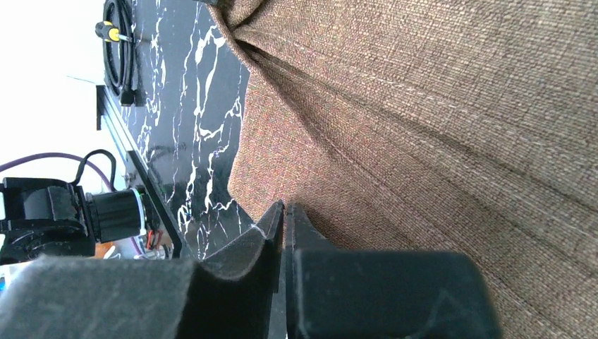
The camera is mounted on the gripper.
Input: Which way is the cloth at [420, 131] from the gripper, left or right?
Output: right
